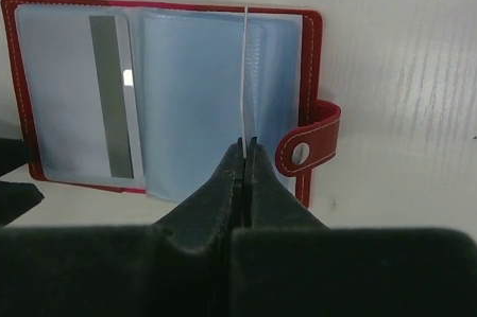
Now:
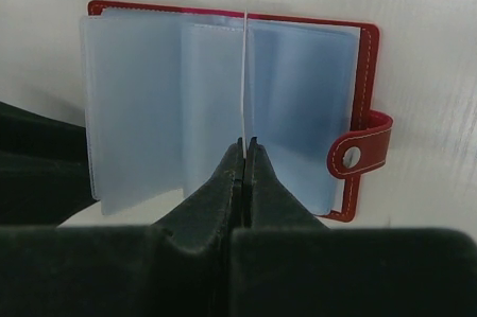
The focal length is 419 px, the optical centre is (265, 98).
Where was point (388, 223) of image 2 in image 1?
[333, 202]
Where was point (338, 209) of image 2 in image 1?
hidden
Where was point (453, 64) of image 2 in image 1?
[382, 36]
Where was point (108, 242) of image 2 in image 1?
on the gripper
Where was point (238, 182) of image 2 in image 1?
on the gripper
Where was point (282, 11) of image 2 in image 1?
out of view
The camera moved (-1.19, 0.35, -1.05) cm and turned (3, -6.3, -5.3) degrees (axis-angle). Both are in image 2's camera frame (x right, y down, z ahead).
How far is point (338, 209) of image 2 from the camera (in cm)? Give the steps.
Same point in image 1: hidden, so can't triangulate
Depth by eye ≈ 21.5 cm
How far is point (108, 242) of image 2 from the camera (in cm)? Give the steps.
Same point in image 1: it moves with the camera, so can't triangulate
Depth by eye ≈ 3.4 cm
